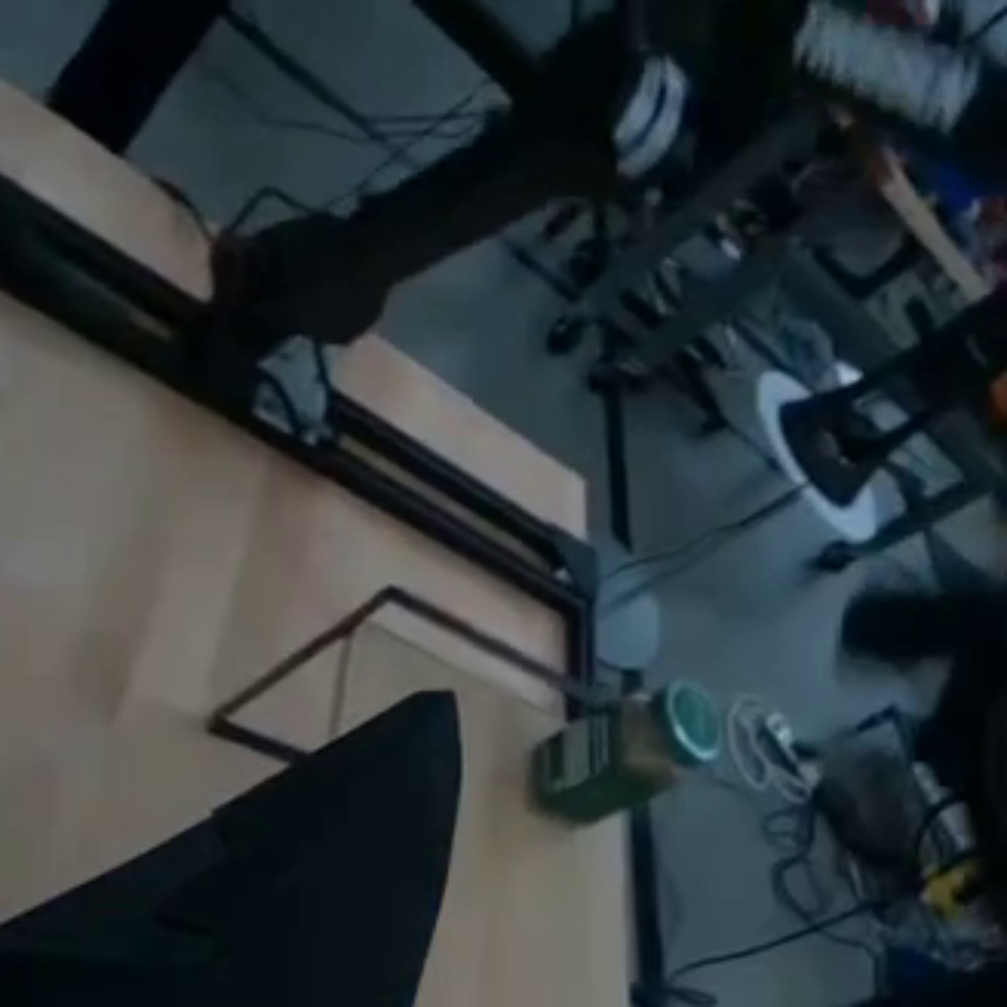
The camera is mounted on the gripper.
Prompt: check: width of the green-lidded jar near (x=615, y=756) < 0.1 m? (yes/no)
Response: yes

Prompt: real length of the green-lidded jar near (x=615, y=756) in metres? Use a full sentence.
Response: The longest side of the green-lidded jar near (x=615, y=756) is approximately 0.109 m.

Prompt: I want to know how far the lid near (x=686, y=707) is from the camera. Use metres. Use a full sentence.
Response: From the viewpoint of this photo, the lid near (x=686, y=707) is 0.506 m away.

